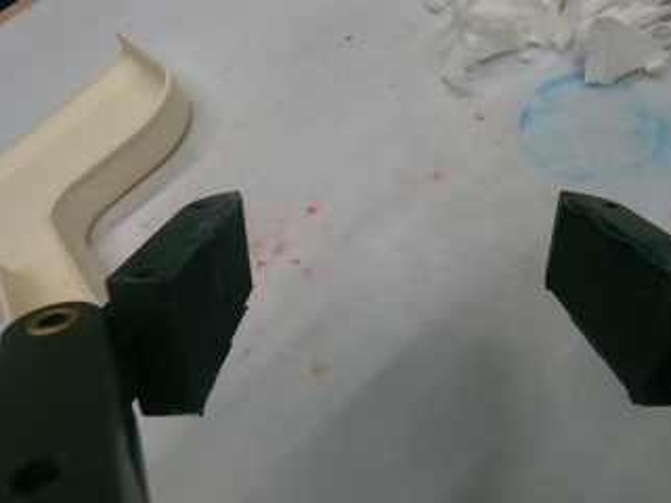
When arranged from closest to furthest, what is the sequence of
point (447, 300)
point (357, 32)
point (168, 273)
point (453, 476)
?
1. point (168, 273)
2. point (453, 476)
3. point (447, 300)
4. point (357, 32)

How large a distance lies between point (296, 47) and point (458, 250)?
140 mm

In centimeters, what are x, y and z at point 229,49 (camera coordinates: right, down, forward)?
(-5.3, -10.3, 23.7)

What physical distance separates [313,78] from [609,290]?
0.524ft

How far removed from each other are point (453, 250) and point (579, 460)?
0.064 metres

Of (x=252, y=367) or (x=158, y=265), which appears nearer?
(x=158, y=265)

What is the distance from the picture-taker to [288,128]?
7.46 inches

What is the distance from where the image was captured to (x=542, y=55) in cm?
16.6

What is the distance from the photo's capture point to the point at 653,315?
7.0cm

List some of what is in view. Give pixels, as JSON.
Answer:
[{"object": "dustpan", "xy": [47, 198]}]

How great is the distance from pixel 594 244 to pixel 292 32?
19.3 centimetres

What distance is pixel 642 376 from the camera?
7.3 cm

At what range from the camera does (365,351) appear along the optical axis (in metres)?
0.129

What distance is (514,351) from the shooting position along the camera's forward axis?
0.115m

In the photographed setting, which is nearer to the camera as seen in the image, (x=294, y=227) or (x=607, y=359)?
(x=607, y=359)

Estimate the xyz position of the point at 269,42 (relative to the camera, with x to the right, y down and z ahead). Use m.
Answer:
(-0.032, -0.103, 0.228)

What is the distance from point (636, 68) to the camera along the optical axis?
0.149 meters

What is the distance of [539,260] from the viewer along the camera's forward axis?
0.125m
